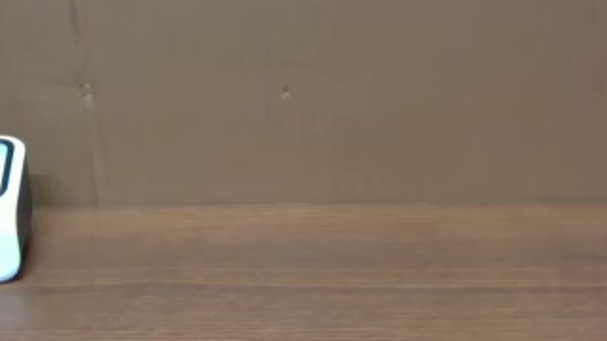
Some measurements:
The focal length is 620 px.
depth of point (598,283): 0.514 m
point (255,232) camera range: 0.586 m
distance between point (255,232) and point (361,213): 0.117 m
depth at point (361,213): 0.635 m
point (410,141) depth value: 0.641 m
